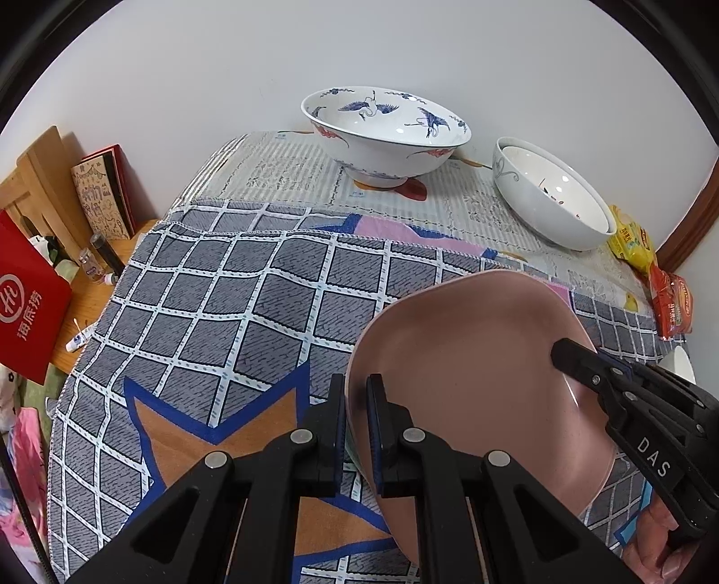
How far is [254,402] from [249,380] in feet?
0.044

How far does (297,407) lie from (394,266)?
12.2 cm

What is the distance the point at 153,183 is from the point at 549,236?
2.210ft

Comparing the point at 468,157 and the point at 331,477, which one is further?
the point at 468,157

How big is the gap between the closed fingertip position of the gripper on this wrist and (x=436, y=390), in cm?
4.6

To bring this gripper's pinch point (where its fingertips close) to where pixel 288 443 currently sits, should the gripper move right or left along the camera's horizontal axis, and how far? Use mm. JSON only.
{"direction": "left", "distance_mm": 19}

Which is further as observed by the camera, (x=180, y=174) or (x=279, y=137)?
(x=180, y=174)

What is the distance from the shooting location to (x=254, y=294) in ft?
0.574

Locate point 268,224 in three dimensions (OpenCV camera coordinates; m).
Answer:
(-0.078, -0.079, 0.230)

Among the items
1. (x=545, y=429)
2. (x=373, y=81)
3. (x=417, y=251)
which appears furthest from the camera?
(x=373, y=81)

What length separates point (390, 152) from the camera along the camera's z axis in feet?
0.671

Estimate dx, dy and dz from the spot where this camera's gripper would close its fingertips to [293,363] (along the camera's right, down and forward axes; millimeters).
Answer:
(-38, -3, 37)

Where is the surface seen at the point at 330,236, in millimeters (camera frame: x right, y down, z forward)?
(-20, -61, 213)

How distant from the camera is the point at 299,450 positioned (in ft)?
0.232

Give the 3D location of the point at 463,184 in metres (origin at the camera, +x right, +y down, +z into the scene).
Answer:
(0.139, -0.165, 0.310)

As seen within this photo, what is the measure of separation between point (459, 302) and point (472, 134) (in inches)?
12.90

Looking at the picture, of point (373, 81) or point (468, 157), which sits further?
point (468, 157)

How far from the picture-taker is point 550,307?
136 millimetres

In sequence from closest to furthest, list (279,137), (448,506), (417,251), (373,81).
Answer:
1. (448,506)
2. (417,251)
3. (373,81)
4. (279,137)

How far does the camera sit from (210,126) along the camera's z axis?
1.064 ft

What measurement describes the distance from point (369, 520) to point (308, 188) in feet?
0.966

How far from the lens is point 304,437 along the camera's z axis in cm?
7.6

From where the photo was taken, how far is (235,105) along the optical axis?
299 millimetres

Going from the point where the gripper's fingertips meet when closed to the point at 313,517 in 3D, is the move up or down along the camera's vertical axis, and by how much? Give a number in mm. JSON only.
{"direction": "down", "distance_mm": 81}

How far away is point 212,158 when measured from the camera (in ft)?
0.960

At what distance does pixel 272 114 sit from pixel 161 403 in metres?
0.392

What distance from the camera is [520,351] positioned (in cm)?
14.8
